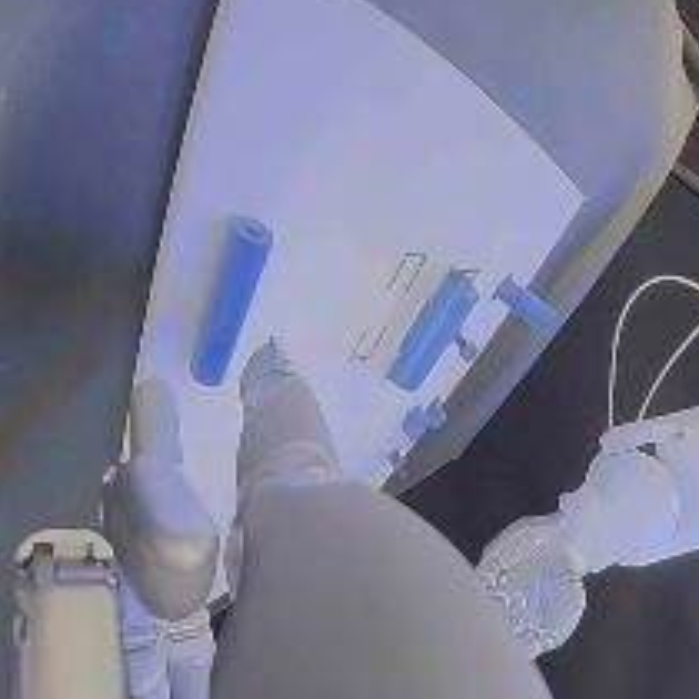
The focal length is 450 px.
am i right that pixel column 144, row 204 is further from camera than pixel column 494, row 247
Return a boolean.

False

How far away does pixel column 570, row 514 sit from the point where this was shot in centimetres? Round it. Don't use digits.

Forty-two centimetres

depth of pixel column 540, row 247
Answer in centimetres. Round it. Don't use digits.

Thirty-eight centimetres

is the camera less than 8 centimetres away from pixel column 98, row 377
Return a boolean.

False

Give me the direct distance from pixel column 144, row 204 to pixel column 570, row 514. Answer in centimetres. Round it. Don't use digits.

Forty-four centimetres

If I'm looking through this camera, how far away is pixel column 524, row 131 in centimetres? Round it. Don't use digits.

Twenty-four centimetres

